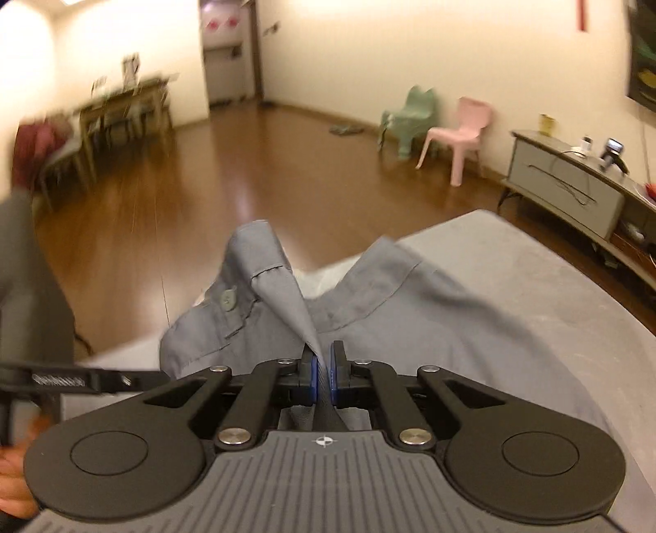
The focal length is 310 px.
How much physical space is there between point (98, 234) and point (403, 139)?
6.611 ft

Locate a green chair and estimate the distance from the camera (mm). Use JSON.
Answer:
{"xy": [410, 119], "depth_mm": 1810}

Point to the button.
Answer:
(228,300)

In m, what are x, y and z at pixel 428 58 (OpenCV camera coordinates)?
(0.728, -1.559, 1.704)

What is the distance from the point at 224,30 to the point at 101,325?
4.303 meters

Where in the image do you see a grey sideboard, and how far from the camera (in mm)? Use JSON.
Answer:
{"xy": [574, 184], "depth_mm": 965}

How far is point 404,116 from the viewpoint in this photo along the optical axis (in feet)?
5.973

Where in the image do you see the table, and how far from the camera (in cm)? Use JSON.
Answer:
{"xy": [553, 279], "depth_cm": 39.0}

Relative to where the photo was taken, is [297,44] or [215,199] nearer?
[215,199]

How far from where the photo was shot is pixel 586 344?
0.972 ft

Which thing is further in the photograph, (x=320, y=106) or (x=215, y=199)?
(x=320, y=106)

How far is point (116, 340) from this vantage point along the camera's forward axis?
90.4 cm

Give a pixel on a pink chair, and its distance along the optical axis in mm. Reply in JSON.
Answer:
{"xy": [458, 135], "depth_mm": 1634}

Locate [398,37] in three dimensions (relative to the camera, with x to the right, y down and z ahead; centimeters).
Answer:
(56.0, -185.9, 179.9)

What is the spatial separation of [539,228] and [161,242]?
6.363ft

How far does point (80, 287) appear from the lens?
1.084m

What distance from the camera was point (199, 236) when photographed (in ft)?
4.367

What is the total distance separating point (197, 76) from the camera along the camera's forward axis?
3.083 meters

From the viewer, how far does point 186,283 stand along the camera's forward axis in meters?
1.113

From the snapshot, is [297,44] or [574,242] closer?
[574,242]

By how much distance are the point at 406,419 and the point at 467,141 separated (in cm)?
190.5

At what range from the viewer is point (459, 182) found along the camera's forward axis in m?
1.678
